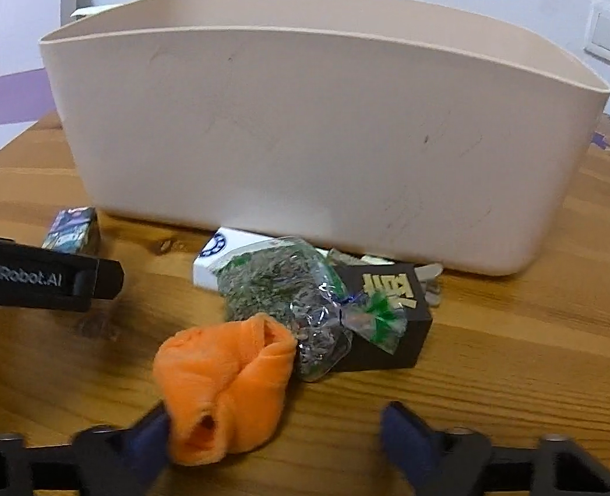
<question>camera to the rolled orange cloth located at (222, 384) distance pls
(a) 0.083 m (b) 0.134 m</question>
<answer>b</answer>
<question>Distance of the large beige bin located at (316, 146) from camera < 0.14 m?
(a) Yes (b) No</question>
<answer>b</answer>
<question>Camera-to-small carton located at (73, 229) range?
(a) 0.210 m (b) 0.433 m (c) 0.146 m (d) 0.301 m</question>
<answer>a</answer>
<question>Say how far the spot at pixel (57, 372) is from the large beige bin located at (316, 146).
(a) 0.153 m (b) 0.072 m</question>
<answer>a</answer>
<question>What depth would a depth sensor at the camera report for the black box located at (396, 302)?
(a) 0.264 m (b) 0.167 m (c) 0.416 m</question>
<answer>b</answer>
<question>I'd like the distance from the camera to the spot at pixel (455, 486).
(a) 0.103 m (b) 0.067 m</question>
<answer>b</answer>
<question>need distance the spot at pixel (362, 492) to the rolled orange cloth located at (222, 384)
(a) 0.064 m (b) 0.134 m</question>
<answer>a</answer>
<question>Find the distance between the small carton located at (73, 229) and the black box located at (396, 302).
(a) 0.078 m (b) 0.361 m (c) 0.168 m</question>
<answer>c</answer>
